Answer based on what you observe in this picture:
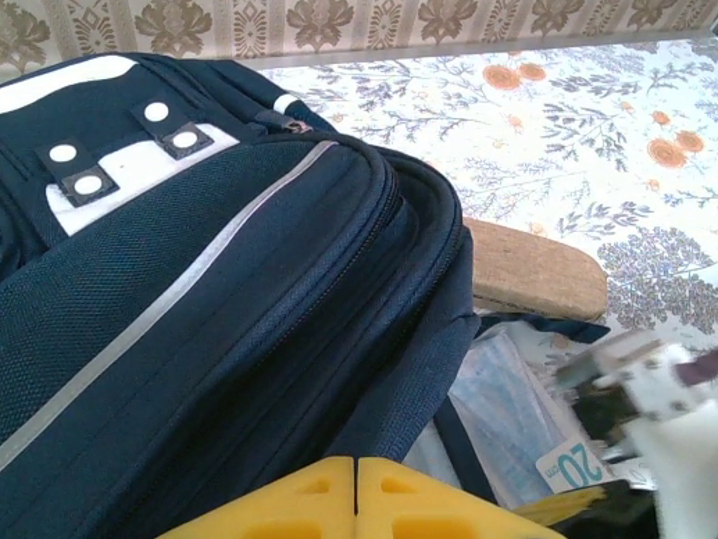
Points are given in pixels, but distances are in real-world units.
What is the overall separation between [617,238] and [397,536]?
1.522 feet

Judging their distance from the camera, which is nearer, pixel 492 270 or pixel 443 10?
pixel 492 270

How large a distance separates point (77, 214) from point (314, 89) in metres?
0.298

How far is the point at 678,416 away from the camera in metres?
0.181

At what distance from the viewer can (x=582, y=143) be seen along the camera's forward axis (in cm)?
53.7

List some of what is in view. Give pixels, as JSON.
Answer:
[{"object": "student bag", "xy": [175, 313]}]

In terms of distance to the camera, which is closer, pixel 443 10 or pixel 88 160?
pixel 88 160

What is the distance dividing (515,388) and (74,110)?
0.345 meters

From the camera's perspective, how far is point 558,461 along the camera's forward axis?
1.154 feet

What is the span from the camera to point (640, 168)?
1.737 ft

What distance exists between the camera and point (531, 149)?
0.520 meters

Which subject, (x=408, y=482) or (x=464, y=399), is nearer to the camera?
(x=408, y=482)

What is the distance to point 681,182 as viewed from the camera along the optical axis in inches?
20.79

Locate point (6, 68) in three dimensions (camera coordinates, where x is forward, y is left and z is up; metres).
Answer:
(0.484, 0.321, 0.183)

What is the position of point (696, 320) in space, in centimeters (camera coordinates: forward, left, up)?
(43.8, -27.2, -4.1)

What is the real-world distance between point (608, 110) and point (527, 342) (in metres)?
0.311

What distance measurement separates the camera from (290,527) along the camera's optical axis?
7.0 centimetres

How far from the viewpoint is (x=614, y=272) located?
17.77 inches
